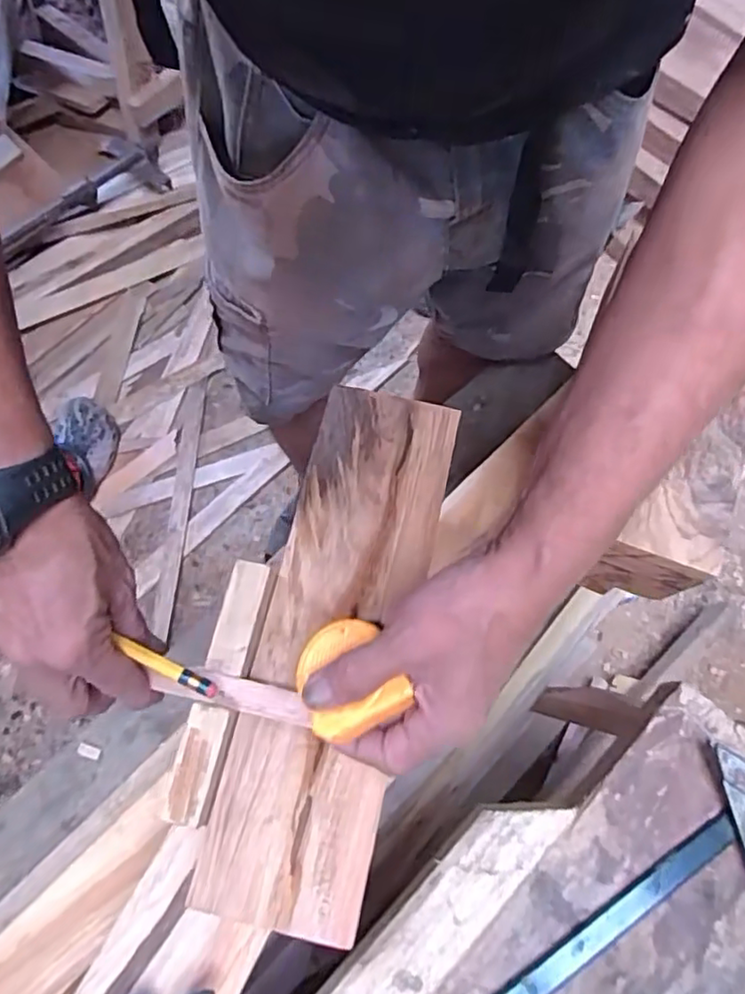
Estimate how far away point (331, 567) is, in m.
0.42
